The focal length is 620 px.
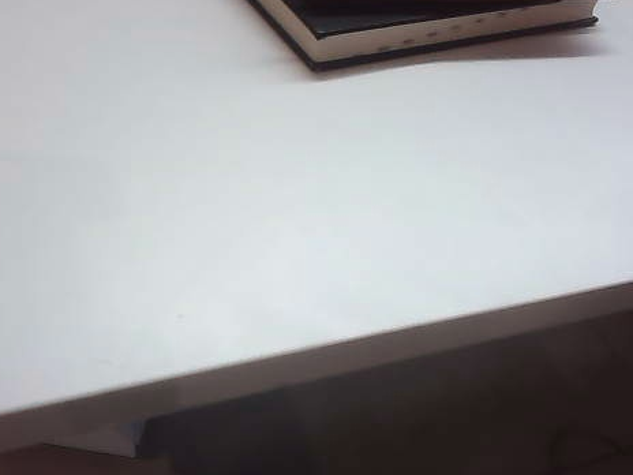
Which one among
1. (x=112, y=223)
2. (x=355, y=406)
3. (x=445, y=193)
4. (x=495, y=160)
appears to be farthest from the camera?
(x=355, y=406)

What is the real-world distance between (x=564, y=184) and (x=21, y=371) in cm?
26.9

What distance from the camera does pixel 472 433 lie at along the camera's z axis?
1079mm

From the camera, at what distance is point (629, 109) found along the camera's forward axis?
0.396 metres

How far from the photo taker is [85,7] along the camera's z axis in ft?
1.233

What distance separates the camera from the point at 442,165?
32.3 cm

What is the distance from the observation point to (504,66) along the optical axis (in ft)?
1.341

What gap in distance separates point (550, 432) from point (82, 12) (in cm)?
104.4

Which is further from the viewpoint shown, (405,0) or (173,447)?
(173,447)

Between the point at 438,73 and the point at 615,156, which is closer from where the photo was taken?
the point at 615,156

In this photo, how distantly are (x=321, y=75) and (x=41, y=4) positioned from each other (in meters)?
0.170

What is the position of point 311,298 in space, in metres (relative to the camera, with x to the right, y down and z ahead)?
(-0.002, 0.024, 0.246)

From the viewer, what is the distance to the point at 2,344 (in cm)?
20.9

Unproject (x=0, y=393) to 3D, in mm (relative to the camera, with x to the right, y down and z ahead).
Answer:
(-102, 51, 196)

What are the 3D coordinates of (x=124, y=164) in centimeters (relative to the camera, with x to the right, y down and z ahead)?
(-8.8, -3.3, 28.4)

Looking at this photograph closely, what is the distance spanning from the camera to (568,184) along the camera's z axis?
0.329 m

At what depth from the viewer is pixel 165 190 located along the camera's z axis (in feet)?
0.907

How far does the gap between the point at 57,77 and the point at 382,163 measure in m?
0.173

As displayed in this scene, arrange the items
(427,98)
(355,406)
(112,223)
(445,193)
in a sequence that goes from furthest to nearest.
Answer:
(355,406)
(427,98)
(445,193)
(112,223)

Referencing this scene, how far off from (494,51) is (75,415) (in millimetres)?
347

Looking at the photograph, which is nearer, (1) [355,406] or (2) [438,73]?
(2) [438,73]

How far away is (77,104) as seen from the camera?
0.309 metres

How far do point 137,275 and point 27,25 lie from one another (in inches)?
7.78
